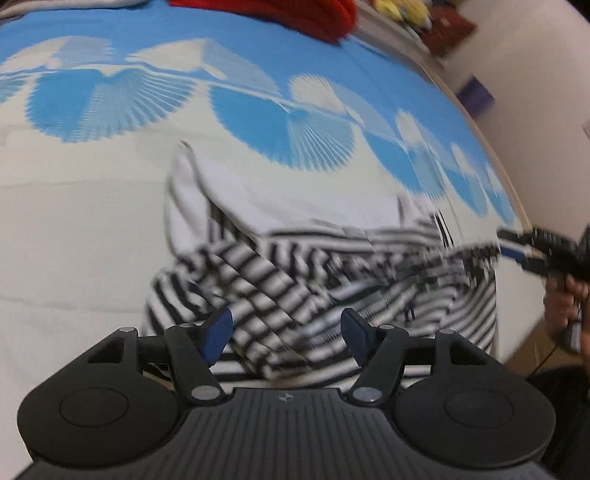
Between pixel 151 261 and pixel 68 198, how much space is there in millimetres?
119

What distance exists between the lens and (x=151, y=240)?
24.0 cm

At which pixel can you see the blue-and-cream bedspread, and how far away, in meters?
(92, 206), 0.221 meters

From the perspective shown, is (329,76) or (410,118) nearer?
(329,76)

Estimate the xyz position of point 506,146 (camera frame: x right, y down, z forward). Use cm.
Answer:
(130.3, -60.2, 118.2)

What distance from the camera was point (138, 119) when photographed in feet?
0.929

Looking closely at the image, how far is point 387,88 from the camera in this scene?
2.371 feet

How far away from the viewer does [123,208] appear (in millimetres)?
237

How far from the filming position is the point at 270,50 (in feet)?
1.693

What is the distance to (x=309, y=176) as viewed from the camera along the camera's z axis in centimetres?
37.9

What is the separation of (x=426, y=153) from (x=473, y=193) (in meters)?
0.227

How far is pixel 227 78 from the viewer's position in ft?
1.300

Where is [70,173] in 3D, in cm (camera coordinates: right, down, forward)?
(-23.7, -8.0, 21.8)

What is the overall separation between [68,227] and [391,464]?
0.291 metres

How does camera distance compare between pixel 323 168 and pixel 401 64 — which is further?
pixel 401 64

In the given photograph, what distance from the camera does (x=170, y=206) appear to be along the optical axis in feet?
0.861

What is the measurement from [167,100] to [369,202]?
1.094 feet

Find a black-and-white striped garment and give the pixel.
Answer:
[313,273]

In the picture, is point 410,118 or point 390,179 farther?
point 410,118
